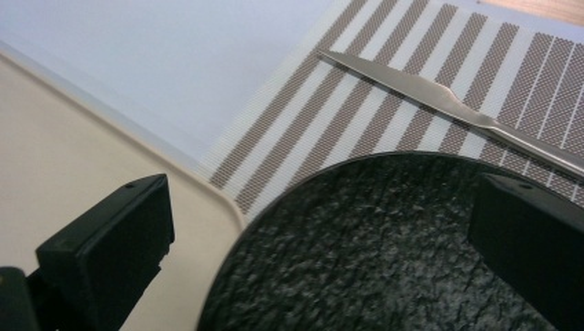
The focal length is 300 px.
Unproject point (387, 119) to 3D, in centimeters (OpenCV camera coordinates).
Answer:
(6.4, -3.0, 19.8)

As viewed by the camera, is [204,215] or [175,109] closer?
[204,215]

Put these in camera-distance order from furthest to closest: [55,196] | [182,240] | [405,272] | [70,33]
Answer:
[70,33] > [55,196] > [182,240] > [405,272]

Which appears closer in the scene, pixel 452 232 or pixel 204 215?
pixel 452 232

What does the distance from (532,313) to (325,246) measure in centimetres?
9.6

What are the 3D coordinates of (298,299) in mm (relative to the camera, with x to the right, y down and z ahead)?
(3, 65, 144)

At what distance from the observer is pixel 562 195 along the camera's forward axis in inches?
6.52

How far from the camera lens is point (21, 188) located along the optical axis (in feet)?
0.666

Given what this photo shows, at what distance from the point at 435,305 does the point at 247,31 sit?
23.3cm

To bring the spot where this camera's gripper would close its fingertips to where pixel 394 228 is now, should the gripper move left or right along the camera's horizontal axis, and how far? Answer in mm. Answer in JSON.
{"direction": "right", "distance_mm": 44}

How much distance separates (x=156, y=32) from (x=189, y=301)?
222 mm

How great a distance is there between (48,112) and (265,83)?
16.9cm

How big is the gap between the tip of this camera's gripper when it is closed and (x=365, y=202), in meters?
0.056

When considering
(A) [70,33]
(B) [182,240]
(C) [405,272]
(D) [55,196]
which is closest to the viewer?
(C) [405,272]

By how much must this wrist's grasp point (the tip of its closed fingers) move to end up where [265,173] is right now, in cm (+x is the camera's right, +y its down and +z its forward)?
(-2.6, -0.1, 7.9)

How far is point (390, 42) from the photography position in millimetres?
226

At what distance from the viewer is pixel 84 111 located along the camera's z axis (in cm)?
22.1

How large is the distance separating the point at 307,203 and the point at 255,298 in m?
0.053

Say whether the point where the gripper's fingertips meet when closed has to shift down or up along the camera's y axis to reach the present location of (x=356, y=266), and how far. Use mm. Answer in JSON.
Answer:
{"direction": "down", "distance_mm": 44}

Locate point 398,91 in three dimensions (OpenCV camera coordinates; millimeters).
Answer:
(73, -50, 202)

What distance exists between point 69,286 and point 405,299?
13.6 cm

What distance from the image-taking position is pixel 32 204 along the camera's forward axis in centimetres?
19.7

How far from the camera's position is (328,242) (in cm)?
15.3

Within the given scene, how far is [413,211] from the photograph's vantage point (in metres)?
0.155

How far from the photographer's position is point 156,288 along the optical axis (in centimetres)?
16.5

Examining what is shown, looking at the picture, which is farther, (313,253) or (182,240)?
(182,240)

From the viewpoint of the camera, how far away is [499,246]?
0.277 feet
